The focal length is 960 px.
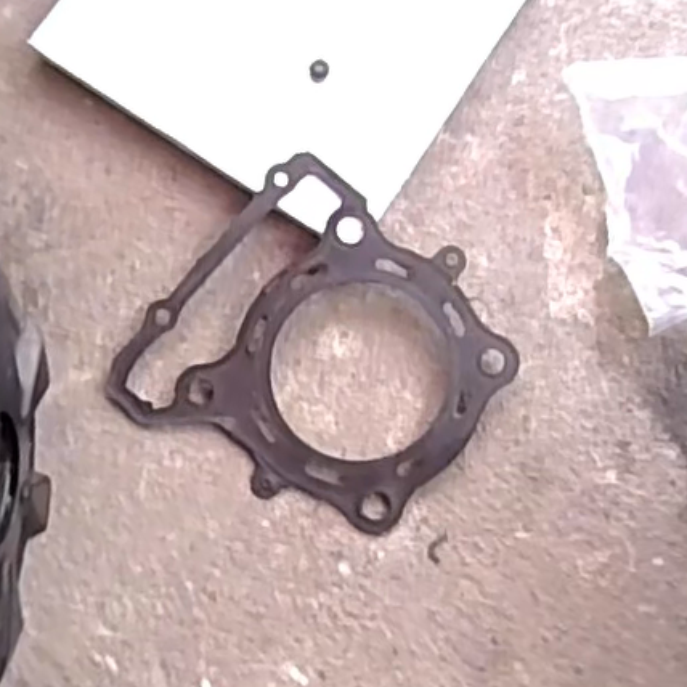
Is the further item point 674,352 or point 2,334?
point 674,352

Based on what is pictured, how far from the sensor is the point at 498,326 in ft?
1.422

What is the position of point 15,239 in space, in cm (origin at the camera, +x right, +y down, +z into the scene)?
(-14.3, -4.6, 42.5)

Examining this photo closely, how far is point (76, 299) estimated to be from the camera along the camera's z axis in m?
0.424

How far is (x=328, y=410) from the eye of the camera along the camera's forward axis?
1.401 feet

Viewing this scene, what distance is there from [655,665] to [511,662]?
62mm

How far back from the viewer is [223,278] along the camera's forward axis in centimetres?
42.9

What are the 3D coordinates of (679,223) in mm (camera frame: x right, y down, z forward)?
(156, -55, 437)

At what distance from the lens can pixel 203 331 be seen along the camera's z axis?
1.399ft

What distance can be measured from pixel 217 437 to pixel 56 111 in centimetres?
16.2

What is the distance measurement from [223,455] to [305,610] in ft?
0.240

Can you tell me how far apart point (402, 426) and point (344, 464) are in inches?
1.19

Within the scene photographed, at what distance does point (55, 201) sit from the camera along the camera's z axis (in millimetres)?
427

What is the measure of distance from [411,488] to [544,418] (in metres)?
0.068

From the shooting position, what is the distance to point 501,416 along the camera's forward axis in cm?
42.9

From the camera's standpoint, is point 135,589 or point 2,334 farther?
point 135,589

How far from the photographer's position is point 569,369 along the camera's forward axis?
0.433 m

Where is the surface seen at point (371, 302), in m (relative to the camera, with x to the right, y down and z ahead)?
(0.013, -0.019, 0.432)

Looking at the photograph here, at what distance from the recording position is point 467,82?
0.437 metres

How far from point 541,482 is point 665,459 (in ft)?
0.188
